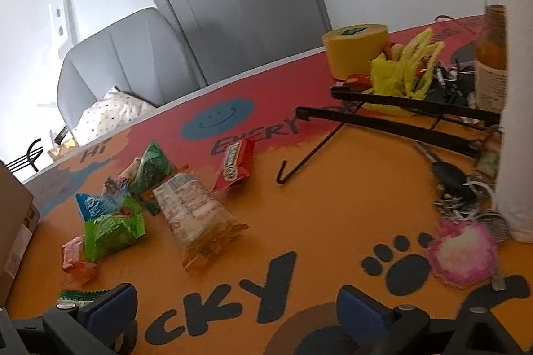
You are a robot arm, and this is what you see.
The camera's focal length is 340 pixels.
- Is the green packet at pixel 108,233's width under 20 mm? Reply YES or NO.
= NO.
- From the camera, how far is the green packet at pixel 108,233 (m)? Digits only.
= 0.260
